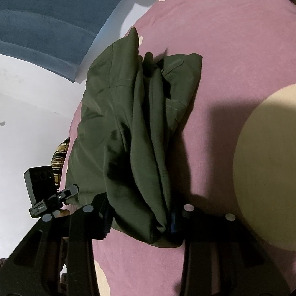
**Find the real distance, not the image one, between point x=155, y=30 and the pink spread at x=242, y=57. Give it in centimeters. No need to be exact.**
About 28 centimeters

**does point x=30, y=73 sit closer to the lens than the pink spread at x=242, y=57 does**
No

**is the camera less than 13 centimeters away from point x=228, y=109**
Yes

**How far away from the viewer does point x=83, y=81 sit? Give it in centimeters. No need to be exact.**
About 94 centimeters

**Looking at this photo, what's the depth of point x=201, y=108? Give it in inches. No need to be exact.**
About 5 inches

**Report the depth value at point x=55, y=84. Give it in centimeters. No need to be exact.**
About 92 centimeters

